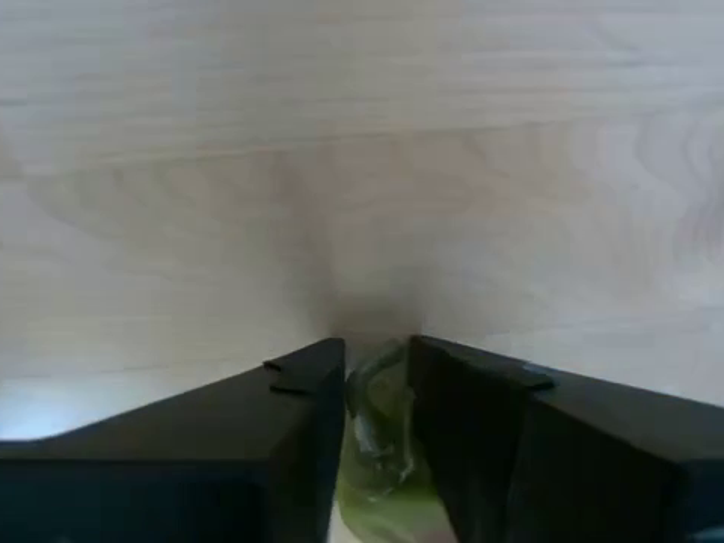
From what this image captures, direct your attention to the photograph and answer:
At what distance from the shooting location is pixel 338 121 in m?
0.08

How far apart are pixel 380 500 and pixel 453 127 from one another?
0.08 metres

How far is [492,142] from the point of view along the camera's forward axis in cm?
8.5

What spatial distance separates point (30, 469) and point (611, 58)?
93 mm

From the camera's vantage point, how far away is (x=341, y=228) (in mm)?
91

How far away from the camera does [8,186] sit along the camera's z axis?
0.08 m

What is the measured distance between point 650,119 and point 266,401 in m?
0.08

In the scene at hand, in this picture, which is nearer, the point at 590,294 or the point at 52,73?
the point at 52,73

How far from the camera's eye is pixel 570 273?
10.5 centimetres

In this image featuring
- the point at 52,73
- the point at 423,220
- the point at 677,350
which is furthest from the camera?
the point at 677,350

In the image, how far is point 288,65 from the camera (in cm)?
7.3

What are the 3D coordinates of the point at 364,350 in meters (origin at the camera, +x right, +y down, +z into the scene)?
(0.000, 0.018, 0.110)

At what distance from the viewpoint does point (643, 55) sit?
8.0 centimetres

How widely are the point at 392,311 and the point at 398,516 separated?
0.145ft

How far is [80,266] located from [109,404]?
0.04 m

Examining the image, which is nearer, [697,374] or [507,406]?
[507,406]

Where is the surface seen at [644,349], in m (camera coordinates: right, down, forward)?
(0.068, 0.019, 0.122)

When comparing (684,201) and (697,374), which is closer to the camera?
(684,201)

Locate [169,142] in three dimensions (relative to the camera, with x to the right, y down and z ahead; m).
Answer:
(-0.031, -0.021, 0.077)

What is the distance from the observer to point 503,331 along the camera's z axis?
0.369ft

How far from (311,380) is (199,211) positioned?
0.04 m

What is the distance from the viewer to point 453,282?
0.10 metres

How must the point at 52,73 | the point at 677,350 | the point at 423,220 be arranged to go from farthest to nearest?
the point at 677,350 → the point at 423,220 → the point at 52,73
